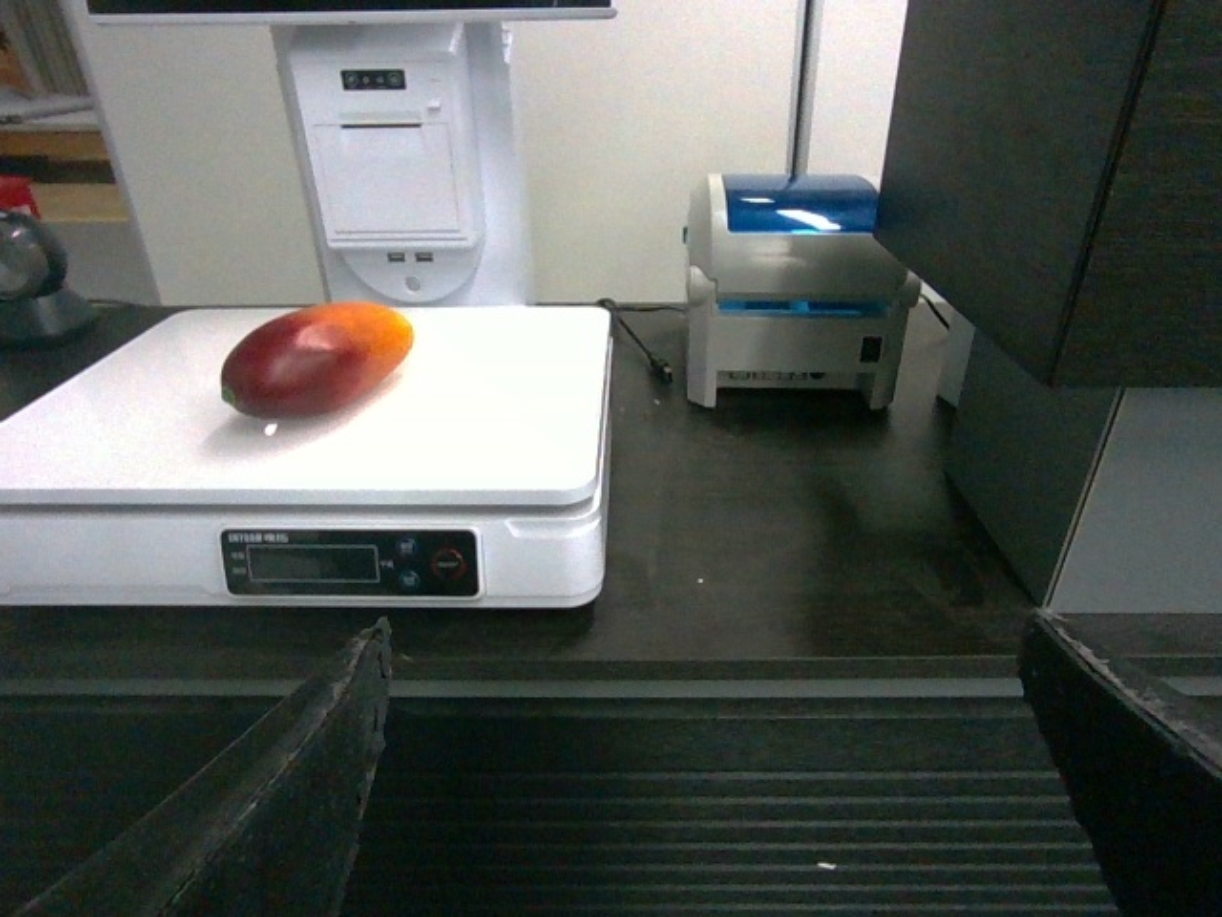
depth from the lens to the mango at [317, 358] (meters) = 0.420
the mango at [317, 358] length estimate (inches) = 4.3
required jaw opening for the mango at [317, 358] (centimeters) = 6.1
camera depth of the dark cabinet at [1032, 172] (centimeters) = 32.1
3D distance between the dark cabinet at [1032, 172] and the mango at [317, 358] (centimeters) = 35.8
